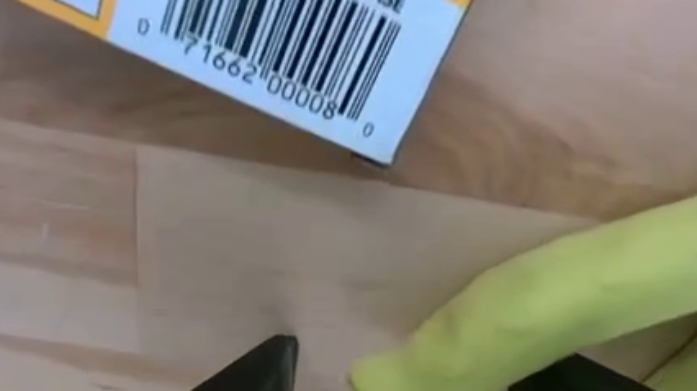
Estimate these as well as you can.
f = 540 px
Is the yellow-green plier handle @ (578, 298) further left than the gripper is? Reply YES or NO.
NO.
